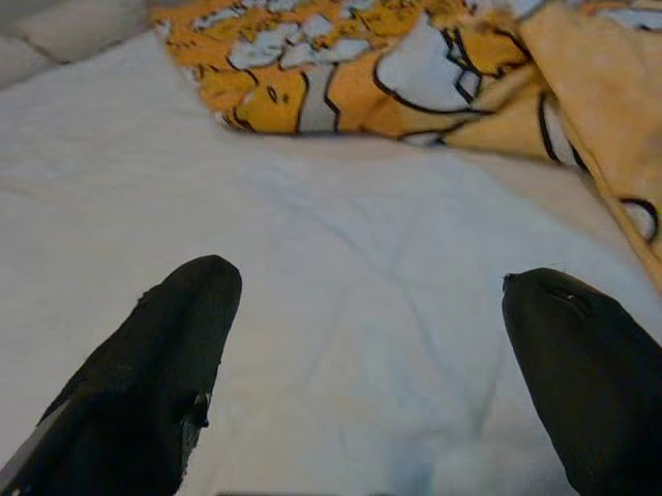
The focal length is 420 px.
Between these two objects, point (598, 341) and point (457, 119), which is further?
point (457, 119)

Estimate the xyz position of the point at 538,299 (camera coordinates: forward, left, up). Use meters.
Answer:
(0.087, -0.042, -0.011)

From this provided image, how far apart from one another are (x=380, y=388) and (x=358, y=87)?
30.3 centimetres

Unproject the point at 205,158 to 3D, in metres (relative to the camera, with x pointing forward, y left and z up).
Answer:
(0.518, 0.157, 0.111)

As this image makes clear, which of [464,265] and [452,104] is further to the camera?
[452,104]

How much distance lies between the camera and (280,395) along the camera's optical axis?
28.8cm

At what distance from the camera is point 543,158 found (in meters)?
0.371

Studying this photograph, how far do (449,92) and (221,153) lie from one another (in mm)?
275

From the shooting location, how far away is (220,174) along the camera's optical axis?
19.07 inches

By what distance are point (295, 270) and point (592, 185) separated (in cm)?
26.0

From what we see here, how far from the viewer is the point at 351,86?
44.0cm

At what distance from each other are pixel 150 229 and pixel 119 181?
5.19 inches

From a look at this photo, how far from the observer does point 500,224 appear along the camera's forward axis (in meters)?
0.345

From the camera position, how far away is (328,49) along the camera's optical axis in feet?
2.084

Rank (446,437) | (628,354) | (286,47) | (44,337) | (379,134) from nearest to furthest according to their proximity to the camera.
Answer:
(628,354) → (446,437) → (44,337) → (379,134) → (286,47)

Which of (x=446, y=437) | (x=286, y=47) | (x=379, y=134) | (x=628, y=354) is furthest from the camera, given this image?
(x=286, y=47)

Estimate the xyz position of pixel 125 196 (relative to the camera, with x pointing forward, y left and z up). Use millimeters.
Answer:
(501, 247, 62)

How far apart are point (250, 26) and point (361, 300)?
70.6cm

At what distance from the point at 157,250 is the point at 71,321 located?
0.318 feet

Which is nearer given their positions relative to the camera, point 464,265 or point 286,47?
point 464,265

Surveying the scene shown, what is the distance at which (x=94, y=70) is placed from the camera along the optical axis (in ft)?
2.813

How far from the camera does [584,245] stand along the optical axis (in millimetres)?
317

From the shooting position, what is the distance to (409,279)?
32.8cm
